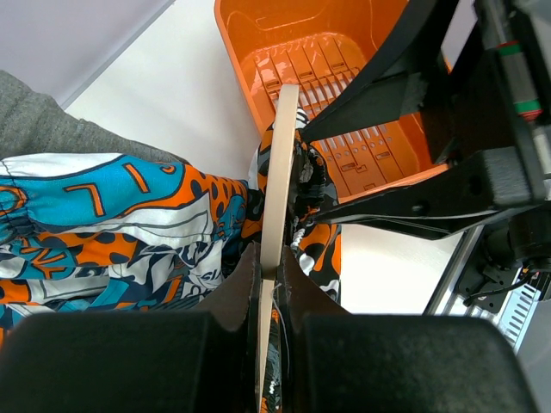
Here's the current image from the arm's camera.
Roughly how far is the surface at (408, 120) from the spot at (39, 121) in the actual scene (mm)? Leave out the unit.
532
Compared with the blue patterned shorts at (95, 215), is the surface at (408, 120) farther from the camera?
yes
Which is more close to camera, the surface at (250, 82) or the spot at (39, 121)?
spot at (39, 121)
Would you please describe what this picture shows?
A black gripper holds a thin beige piece beside brightly patterned fabric, with an orange slotted container and another black robotic gripper nearby on a white surface.
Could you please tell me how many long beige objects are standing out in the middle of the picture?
There is one long beige object in the middle.
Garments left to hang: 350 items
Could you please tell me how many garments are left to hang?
There are 350 items left to hang.
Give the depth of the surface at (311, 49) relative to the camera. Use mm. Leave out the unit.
624
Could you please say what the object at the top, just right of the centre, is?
It is an orange plastic basket with slots in it.
